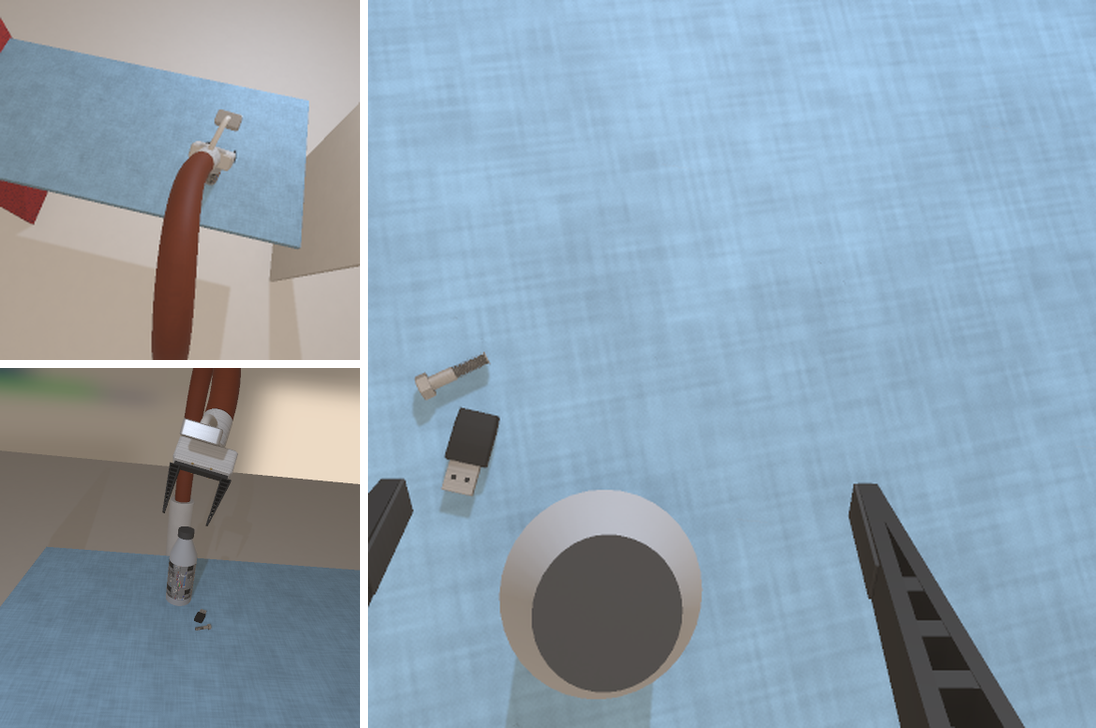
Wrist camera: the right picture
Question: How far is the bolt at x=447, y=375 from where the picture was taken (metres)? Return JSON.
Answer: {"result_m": 0.294}

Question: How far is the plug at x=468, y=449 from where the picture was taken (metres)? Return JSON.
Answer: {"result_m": 0.289}

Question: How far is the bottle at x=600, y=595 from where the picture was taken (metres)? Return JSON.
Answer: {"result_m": 0.147}

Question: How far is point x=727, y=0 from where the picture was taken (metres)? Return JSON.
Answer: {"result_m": 0.365}

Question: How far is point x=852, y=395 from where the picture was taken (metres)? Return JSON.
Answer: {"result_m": 0.333}

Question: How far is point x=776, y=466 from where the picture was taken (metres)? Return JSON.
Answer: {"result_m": 0.320}

